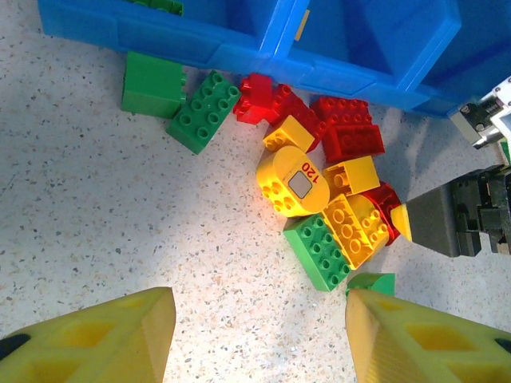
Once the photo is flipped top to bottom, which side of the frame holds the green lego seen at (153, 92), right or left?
Left

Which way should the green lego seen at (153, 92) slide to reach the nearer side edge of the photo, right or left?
Left

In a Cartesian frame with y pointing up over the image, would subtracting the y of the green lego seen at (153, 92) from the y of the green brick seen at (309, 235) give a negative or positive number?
Negative

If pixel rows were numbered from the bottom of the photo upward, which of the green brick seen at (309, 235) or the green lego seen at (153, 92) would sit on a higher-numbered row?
The green lego

